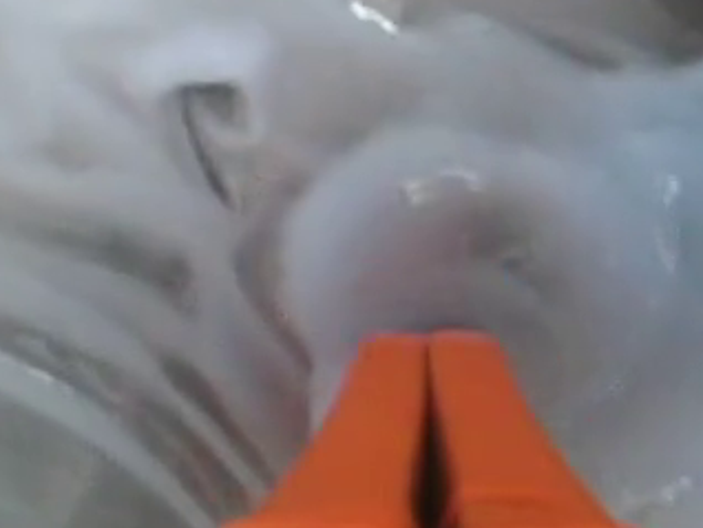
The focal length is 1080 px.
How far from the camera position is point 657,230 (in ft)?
0.400

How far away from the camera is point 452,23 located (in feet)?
0.367

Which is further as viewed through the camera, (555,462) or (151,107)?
(151,107)

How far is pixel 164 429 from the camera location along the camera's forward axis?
4.98 inches

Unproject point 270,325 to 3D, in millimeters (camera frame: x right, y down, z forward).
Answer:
(-9, 7, 123)

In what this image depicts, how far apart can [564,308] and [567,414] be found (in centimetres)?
1.3

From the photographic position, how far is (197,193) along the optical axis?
0.383 feet

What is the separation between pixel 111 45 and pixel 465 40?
3.6cm

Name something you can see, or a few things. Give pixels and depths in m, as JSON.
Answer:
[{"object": "soap", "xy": [609, 206], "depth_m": 0.121}]

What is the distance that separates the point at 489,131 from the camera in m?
0.117

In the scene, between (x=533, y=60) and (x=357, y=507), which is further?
(x=533, y=60)

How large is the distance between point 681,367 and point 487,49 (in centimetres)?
4.5

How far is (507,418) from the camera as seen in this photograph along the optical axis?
3.86 inches

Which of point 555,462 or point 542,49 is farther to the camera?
point 542,49

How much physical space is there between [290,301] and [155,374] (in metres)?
0.017

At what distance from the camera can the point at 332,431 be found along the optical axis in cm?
9.6

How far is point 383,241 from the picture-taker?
120mm

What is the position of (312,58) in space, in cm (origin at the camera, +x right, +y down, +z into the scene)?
(-0.4, -2.1, 11.2)
